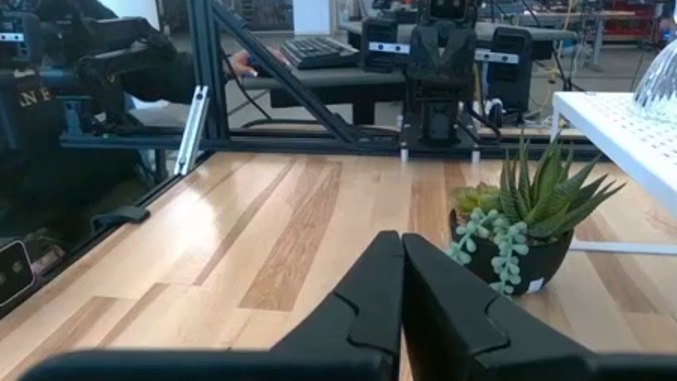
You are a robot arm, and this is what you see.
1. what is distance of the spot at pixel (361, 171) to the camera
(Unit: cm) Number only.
69.4
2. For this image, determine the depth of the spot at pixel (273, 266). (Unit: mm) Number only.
468
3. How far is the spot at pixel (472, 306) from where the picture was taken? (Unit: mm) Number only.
71
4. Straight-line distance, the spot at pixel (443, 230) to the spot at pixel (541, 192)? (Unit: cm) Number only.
16.2
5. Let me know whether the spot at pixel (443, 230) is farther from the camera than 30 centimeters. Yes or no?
Yes.
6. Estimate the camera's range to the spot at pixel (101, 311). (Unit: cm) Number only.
40.8
